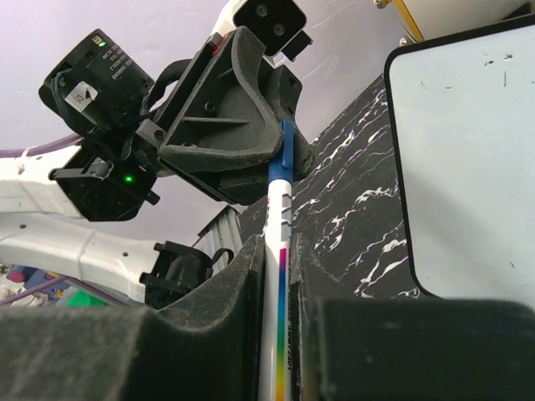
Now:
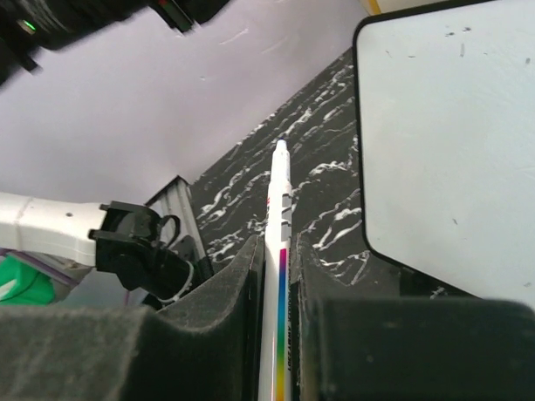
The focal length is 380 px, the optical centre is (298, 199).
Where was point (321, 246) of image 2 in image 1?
[369, 281]
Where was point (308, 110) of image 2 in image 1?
[351, 133]
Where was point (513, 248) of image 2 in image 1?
out of view
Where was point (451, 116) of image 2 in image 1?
[498, 150]
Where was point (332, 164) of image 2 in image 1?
[378, 190]
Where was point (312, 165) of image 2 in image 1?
[358, 192]
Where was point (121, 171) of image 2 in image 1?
[175, 204]
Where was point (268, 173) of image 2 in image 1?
[314, 201]
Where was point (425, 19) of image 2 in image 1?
[460, 47]
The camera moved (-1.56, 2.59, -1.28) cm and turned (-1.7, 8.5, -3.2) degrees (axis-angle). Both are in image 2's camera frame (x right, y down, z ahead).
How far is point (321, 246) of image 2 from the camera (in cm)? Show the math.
Same point in image 1: (369, 281)
Lens distortion: small
Without the rotation = (369, 281) rotated by (1.7, -8.5, 3.2) degrees = (307, 270)
Parallax in y = 270 - 246 = 24 px
Pixels from centre = 270 - 199 = 71 px
Depth = (focal length × move down - pixels from centre × move ahead) / parallax = (380 × 2.59 - 71 × (-1.28)) / 24 = (984.2 - (-90.88)) / 24 = 1075.08 / 24 = 44.8 cm
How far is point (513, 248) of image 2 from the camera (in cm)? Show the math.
Same point in image 1: out of view, so can't triangulate
Estimated depth ≈ 24.6 cm
